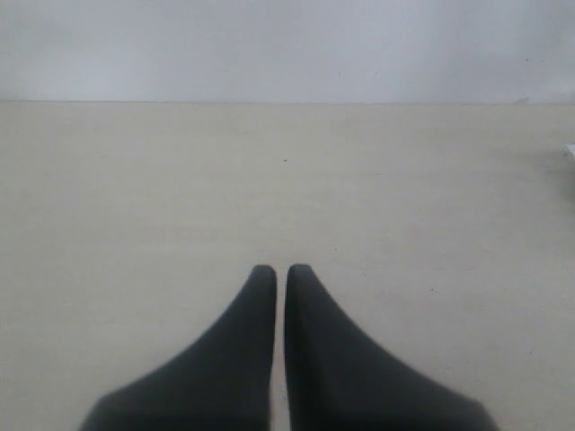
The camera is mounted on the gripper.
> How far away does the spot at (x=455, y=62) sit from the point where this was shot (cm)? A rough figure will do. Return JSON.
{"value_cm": 63}
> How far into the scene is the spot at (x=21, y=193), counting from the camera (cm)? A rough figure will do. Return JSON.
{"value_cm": 47}
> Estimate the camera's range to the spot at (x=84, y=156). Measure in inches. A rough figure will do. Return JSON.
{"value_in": 21}
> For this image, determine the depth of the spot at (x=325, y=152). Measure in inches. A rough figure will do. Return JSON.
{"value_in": 21}
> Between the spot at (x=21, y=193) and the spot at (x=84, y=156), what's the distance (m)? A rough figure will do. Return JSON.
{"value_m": 0.09}
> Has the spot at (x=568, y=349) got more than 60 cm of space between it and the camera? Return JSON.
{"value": false}
